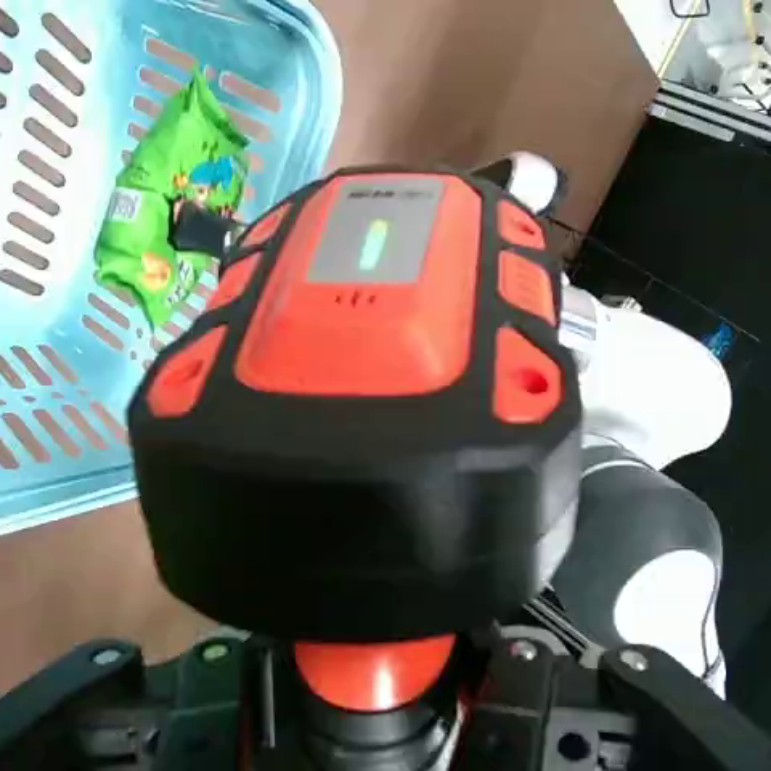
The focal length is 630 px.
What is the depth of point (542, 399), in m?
0.078
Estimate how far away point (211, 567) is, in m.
0.076
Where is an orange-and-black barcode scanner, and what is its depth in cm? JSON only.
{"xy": [357, 442], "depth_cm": 7.1}
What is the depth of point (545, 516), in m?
0.076
